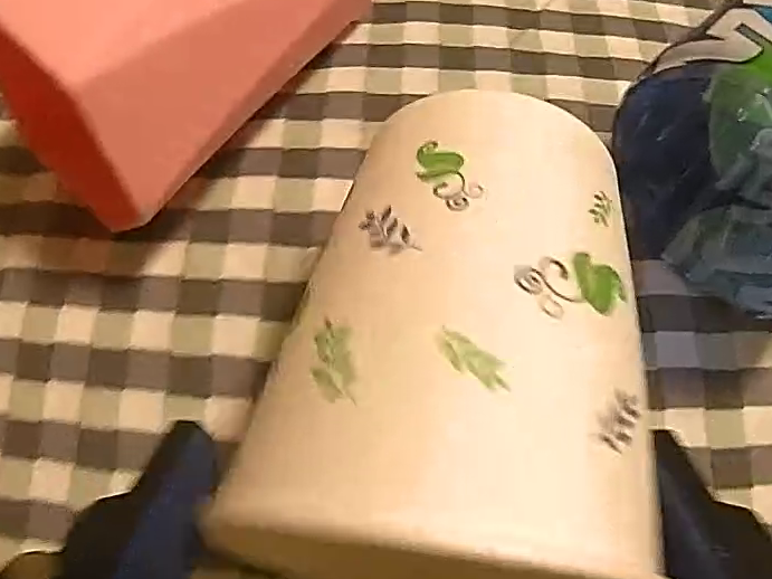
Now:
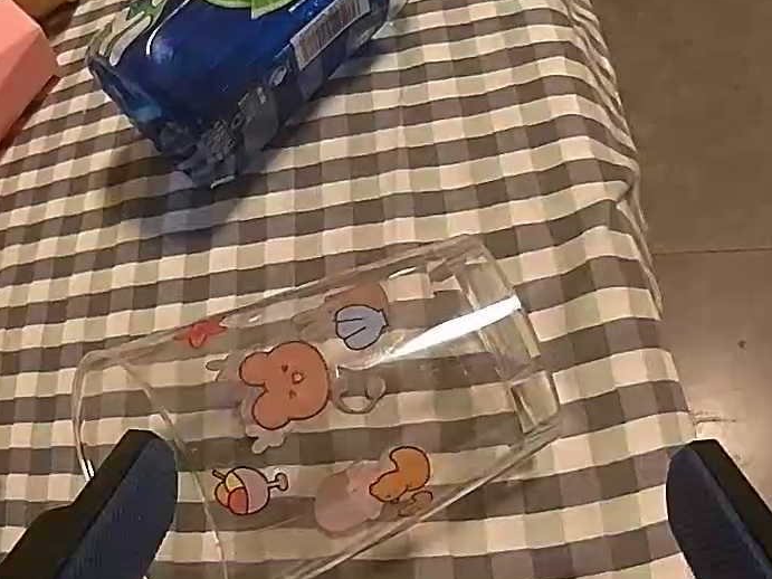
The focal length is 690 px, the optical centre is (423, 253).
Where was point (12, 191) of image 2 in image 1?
[301, 209]
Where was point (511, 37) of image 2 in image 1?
out of view
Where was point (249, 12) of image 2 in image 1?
out of view
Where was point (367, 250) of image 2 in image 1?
out of view
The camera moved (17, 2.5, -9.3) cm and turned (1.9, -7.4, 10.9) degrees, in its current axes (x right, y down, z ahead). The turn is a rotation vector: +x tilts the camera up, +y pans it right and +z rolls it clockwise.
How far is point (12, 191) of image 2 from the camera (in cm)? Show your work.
Same point in image 1: (301, 209)
Lens distortion: too large to triangulate
Depth by eye ≈ 26.2 cm
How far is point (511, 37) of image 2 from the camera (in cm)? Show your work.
Same point in image 1: out of view, so can't triangulate
Depth by eye ≈ 24.8 cm
